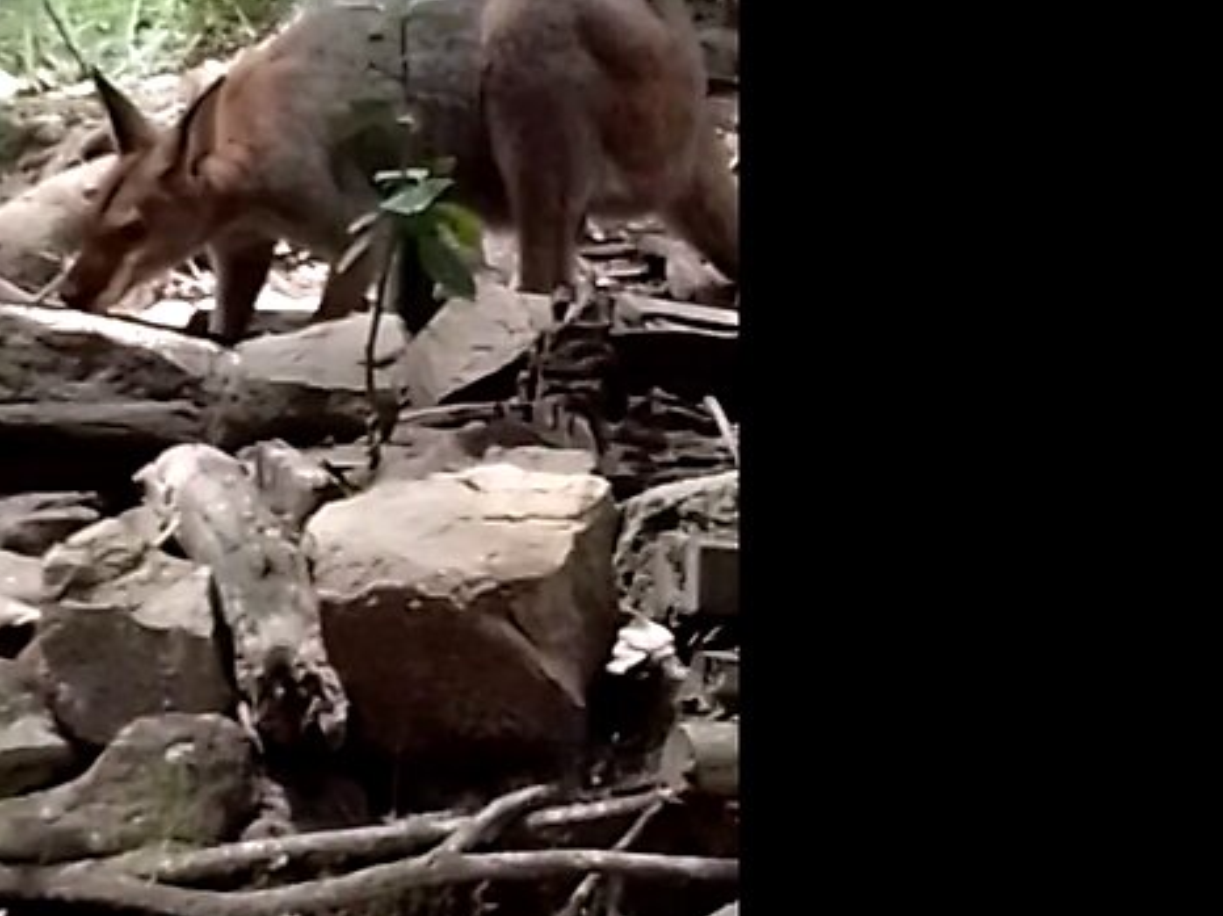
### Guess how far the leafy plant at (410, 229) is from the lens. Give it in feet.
13.1 feet from the camera.

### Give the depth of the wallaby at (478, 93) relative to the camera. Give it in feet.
Close to 14.9 feet.

